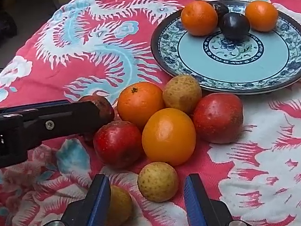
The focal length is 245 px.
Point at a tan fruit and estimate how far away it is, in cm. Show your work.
Position in the image: (158, 182)
Opposite edges: (149, 163), (168, 200)
Size in pixels = sqrt((168 - 149)**2 + (200 - 163)**2) = 42 px
True size ~ 2.3 cm
Distance from the camera = focal length * true size / size in pixels = 245 * 2.3 / 42 = 13.4 cm
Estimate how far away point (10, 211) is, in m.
0.152
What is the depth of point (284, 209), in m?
0.117
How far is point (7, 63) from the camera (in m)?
1.358
